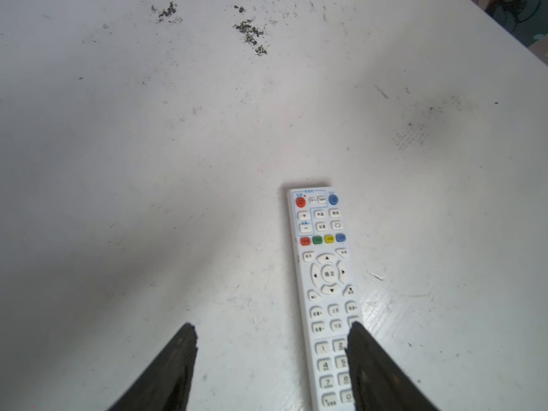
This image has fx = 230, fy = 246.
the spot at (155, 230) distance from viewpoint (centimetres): 19.8
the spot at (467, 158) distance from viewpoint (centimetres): 26.5
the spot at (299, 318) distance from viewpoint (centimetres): 20.1
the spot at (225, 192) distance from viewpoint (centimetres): 21.4
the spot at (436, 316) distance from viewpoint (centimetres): 22.1
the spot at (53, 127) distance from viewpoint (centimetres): 20.2
